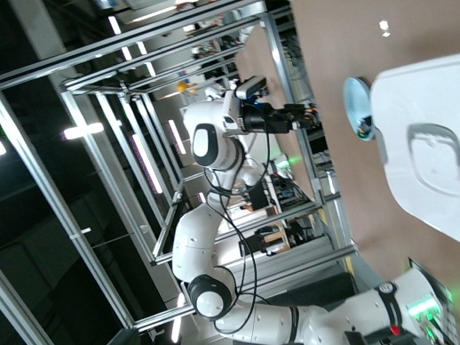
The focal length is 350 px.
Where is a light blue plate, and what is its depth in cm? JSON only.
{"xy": [356, 89], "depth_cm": 97.3}
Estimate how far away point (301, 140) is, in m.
2.169
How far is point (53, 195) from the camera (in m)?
1.399
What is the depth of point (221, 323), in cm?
97.6
